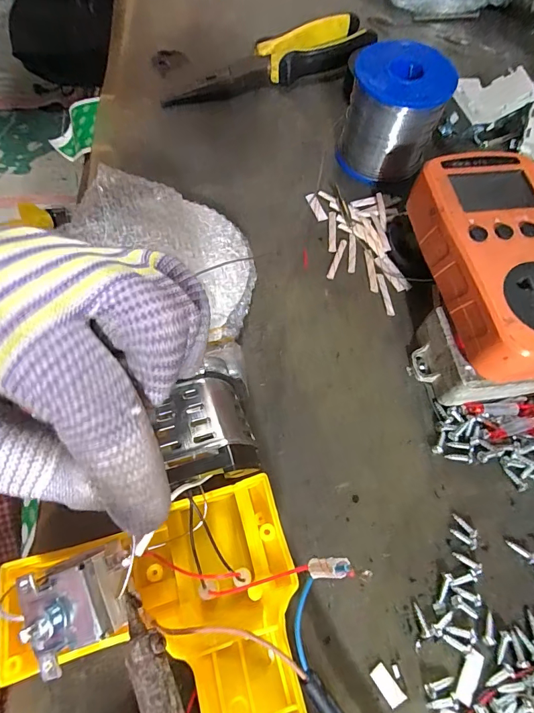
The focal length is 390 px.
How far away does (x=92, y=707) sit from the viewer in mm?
169

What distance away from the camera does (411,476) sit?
0.703 feet

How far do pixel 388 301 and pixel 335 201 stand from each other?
0.285 ft

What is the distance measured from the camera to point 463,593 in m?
0.19

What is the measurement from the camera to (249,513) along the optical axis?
191mm

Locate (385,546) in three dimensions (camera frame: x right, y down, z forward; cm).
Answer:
(6.1, 9.7, 20.1)

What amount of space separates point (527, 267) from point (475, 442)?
0.10 meters

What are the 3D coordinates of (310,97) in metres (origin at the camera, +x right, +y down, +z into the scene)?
(0.037, -0.223, 0.338)

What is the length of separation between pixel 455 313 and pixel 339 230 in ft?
0.36

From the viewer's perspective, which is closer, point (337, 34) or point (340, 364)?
point (340, 364)

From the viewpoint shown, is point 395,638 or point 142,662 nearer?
point 142,662

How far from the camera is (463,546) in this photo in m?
0.20

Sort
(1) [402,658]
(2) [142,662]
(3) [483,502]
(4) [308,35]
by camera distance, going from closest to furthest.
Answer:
1. (2) [142,662]
2. (1) [402,658]
3. (3) [483,502]
4. (4) [308,35]

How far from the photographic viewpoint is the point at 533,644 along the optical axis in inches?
7.25

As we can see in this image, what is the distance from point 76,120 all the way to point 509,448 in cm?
39.3

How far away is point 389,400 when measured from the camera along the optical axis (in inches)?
9.12

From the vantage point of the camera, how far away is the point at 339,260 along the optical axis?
0.878ft

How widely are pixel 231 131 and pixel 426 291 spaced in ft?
0.66

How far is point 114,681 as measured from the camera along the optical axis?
172 millimetres

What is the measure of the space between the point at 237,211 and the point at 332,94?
6.10 inches

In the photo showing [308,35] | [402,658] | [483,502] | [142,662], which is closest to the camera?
[142,662]

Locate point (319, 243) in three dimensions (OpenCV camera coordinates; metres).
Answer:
(0.037, -0.079, 0.274)

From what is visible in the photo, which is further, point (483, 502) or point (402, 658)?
point (483, 502)
